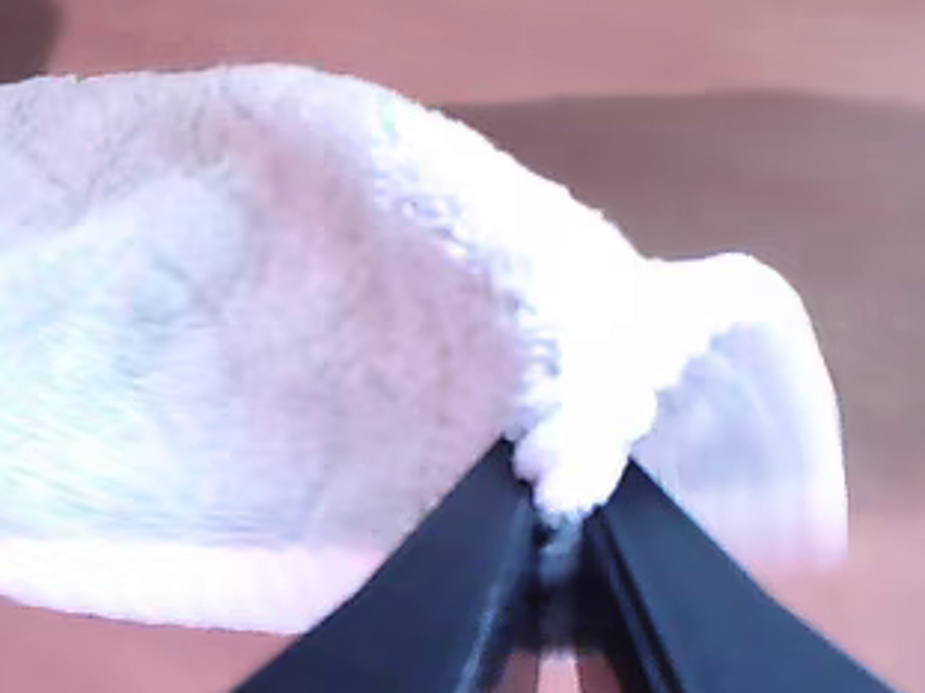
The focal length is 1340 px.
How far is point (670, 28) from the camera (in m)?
0.373
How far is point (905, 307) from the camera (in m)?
0.331
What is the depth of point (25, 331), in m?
0.180
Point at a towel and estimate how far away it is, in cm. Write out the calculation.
Position in the image: (120, 343)
Edges: (185, 75), (214, 625)
Size in pixels = √((214 - 185)² + (625 - 75)²) = 551 px
True size ≈ 7.3 cm
Distance = focal length × true size / size in pixels = 1340 × 7.3 / 551 = 17.8 cm
